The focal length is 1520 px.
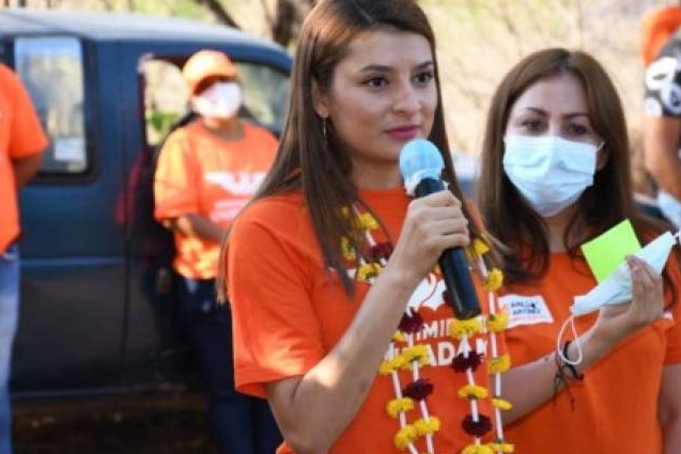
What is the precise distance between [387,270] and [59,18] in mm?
4700

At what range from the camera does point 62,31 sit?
22.0 ft

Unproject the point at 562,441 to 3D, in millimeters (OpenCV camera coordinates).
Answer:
(492, 476, 3348)

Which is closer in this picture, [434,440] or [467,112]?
[434,440]

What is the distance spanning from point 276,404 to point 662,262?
0.97 metres

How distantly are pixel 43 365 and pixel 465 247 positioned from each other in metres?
4.13

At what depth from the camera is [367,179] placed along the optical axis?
9.61ft

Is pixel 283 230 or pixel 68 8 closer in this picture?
pixel 283 230

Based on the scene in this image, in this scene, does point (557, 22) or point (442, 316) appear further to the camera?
point (557, 22)

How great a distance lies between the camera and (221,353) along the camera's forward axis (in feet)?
21.3

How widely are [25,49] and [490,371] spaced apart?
13.3 feet

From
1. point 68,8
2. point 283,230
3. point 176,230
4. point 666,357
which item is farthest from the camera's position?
point 68,8

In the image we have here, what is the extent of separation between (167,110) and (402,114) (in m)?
8.95

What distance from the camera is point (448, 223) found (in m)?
2.56

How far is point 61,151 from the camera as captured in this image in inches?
259

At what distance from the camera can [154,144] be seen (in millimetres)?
6996

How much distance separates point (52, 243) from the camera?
6.49 meters

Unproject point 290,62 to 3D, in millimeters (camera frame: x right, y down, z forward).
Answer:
(-239, -783, 7204)

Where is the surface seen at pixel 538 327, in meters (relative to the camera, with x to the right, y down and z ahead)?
(0.44, 0.22, 3.37)

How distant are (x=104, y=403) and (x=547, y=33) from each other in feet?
20.6

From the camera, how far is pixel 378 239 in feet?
9.41

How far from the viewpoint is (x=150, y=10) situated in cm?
1283

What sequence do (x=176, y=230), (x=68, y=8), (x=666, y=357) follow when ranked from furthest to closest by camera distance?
(x=68, y=8) → (x=176, y=230) → (x=666, y=357)
